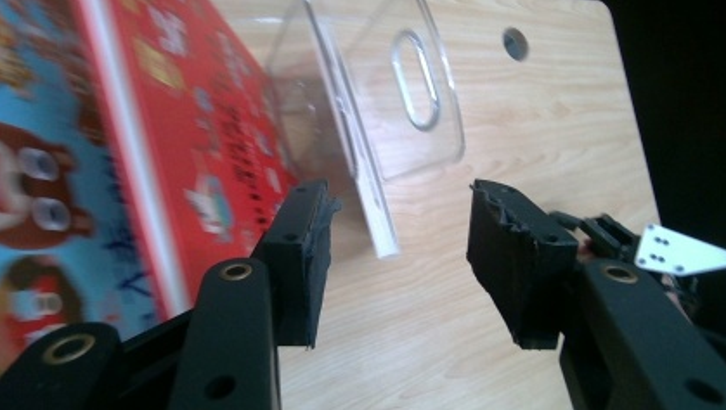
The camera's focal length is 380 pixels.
If you stretched a string from the point at (399, 203) straight to the point at (586, 57), how long would it be?
A straight line from the point at (399, 203) to the point at (586, 57) would be 44.0 centimeters long.
If you stretched a string from the point at (262, 82) straight to the point at (335, 106), how long would it be?
A straight line from the point at (262, 82) to the point at (335, 106) would be 12.4 centimeters long.
If you stretched a string from the point at (18, 90) straight to the point at (432, 365), how long would it be?
A straight line from the point at (18, 90) to the point at (432, 365) would be 39.9 centimeters long.
closer to camera: the point at (399, 203) or the point at (18, 90)?
For the point at (399, 203) versus the point at (18, 90), closer to the camera is the point at (18, 90).
